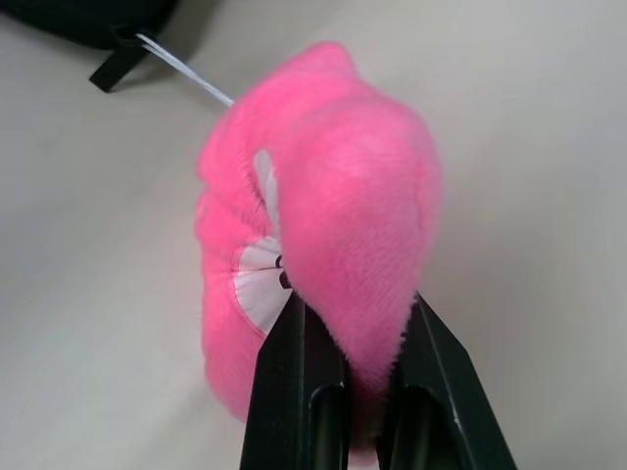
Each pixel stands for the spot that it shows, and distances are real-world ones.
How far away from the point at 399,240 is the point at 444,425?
0.03 m

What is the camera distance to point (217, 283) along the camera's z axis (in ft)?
0.37

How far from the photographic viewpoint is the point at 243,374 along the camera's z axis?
0.338 ft

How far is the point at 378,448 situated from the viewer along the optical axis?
6.5cm

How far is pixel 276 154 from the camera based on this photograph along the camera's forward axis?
8.4 cm

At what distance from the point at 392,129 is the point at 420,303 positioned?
1.23 inches

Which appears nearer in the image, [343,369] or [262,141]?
[343,369]

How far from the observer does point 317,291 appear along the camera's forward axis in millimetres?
61

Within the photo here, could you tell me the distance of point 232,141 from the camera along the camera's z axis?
4.15 inches

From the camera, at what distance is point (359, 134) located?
0.212 feet

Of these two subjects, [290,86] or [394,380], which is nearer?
[394,380]

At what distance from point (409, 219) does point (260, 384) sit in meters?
0.03

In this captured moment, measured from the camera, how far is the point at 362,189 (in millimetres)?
58

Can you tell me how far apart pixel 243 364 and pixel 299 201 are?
0.06 meters

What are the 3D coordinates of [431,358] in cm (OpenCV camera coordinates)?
(1.9, 2.0, 6.0)

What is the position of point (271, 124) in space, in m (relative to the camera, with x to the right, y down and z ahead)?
(-0.010, -0.026, 0.095)

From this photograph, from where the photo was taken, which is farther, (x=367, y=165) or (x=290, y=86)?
(x=290, y=86)

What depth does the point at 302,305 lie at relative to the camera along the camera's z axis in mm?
67

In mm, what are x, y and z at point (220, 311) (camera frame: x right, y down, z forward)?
(-27, 23, 111)
